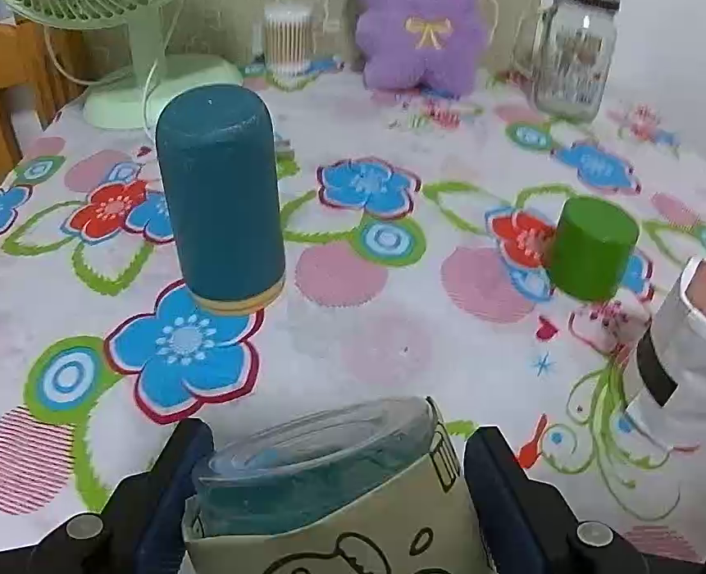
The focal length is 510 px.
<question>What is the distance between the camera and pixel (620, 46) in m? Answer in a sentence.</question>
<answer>It's roughly 0.552m from the lens.</answer>
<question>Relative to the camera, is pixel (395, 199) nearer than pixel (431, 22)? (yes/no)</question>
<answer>Yes</answer>
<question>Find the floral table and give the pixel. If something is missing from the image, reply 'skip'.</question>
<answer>(412, 316)</answer>
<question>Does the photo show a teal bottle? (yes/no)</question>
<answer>Yes</answer>
